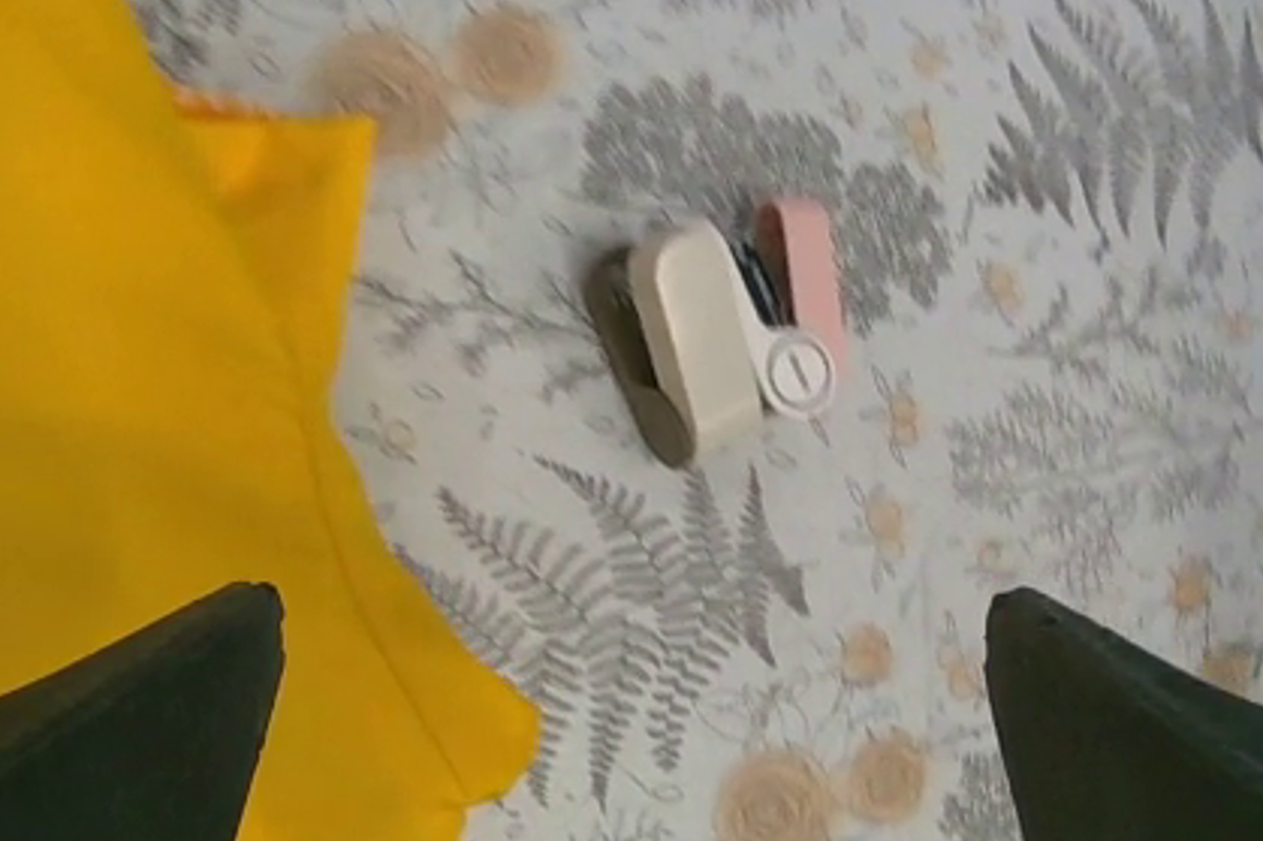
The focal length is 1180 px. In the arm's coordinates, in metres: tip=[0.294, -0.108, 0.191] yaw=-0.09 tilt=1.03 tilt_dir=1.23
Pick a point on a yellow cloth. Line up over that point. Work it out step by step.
Yellow cloth: at (16, 302)
Spot straight below the gripper: (437, 589)
Gap right in the image: about -0.083 m
Gap up in the image: about 0.054 m
Image right, in the arm's axes = (cos(yaw), sin(yaw)) = (cos(-0.09), sin(-0.09)) = (0.996, -0.090)
Image up, in the arm's axes = (-sin(yaw), cos(yaw)) = (0.090, 0.996)
Move = gap right * image right + gap up * image up = -0.083 * (0.996, -0.090) + 0.054 * (0.090, 0.996) = (-0.078, 0.061) m
New position = tip + move = (0.294, -0.108) + (-0.078, 0.061) = (0.216, -0.047) m
Length of the move = sqrt((-0.078)^2 + 0.061^2) = 0.099 m
Lined up before the move (within 0.02 m)? 0.099 >= 0.02, so no
